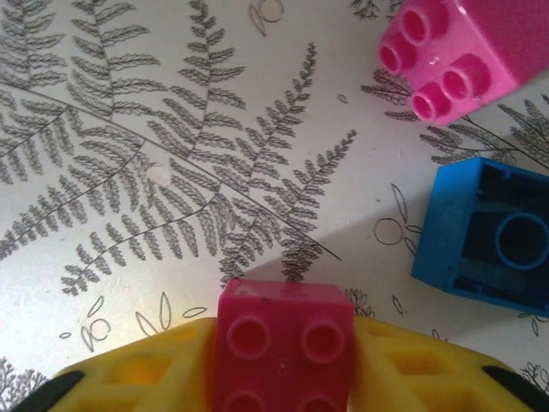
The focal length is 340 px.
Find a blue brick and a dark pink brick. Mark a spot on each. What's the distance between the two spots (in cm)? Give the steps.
Blue brick: pixel (490, 231), depth ≈ 7.8 cm
Dark pink brick: pixel (284, 339), depth ≈ 7.5 cm
Offset across the image ≈ 5.4 cm
Depth offset = 7.8 - 7.5 = 0.3 cm
Distance = sqrt(offset across the image^2 + depth offset^2) = sqrt(5.4^2 + 0.3^2) = 5.4 cm
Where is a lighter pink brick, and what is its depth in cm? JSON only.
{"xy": [463, 51], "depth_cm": 7.2}
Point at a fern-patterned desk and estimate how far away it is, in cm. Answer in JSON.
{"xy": [171, 129], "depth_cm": 9.6}
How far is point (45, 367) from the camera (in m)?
0.09
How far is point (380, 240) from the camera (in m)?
0.10
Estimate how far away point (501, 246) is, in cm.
8.3
